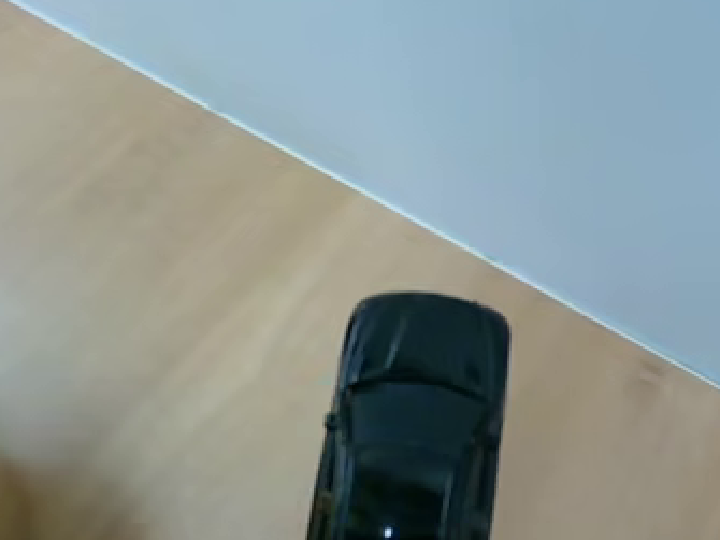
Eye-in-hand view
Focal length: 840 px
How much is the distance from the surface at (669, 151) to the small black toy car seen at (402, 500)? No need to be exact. 14 cm
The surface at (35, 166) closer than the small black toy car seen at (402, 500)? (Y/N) N
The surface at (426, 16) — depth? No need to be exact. 24 cm
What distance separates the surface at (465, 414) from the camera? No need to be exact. 12 cm
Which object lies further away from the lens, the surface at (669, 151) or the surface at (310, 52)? the surface at (310, 52)
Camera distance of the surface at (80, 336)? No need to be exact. 31 cm
